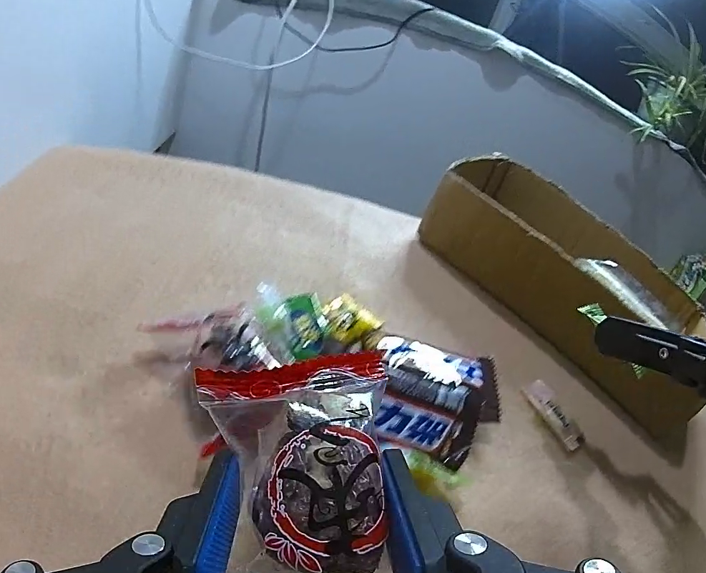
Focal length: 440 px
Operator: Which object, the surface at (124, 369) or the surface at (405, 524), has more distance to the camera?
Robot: The surface at (124, 369)
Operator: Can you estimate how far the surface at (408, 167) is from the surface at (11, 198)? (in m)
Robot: 0.633 m
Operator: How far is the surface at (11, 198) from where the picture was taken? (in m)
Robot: 0.233 m
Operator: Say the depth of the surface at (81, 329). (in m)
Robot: 0.175 m
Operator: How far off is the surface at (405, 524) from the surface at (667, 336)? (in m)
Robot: 0.154 m
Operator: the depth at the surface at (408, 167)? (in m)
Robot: 0.755 m
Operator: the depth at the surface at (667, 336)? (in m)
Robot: 0.158 m
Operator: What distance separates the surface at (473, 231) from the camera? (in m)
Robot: 0.302 m
